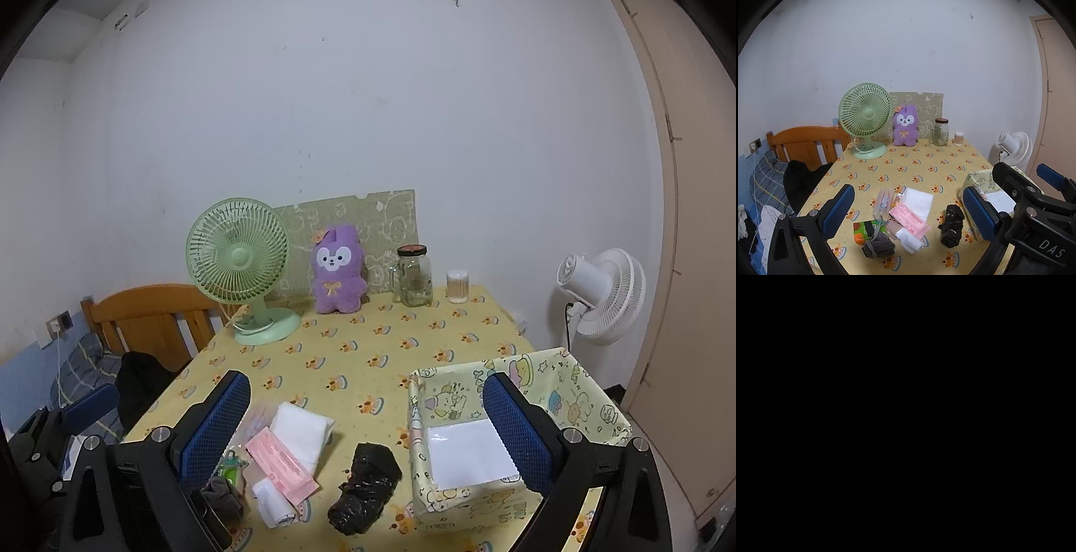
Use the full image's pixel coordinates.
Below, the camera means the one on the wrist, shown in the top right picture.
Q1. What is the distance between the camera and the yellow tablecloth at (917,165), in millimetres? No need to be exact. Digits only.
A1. 520

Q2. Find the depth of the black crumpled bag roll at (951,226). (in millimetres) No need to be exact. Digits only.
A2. 231

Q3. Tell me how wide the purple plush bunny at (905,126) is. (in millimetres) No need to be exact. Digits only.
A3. 128

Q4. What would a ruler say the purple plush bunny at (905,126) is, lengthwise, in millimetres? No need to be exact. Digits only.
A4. 222

